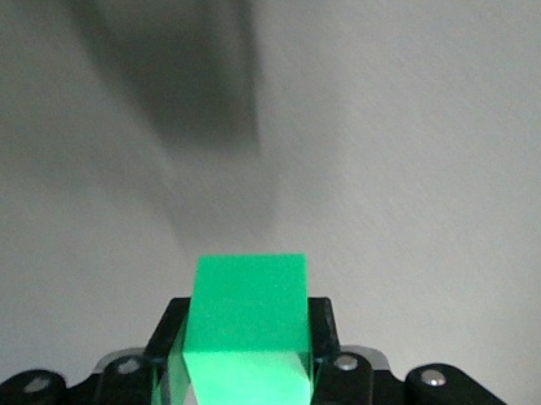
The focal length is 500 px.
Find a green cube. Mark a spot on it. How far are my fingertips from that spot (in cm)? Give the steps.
Where the fingertips would meet: pixel (251, 348), depth ≈ 16.4 cm
Green cube: pixel (248, 326), depth ≈ 13.8 cm
Forward = object depth − fingertip depth = 13.8 − 16.4 = -2.6 cm
Right of the fingertips ≈ 0.1 cm
Down from the fingertips ≈ -1.6 cm
Straight-line distance = √(forward² + right² + down²) = √((-2.6)² + 0.1² + (-1.6)²) = 3.1 cm
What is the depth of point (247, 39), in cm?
15.9
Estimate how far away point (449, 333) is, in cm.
28.9
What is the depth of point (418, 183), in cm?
20.6
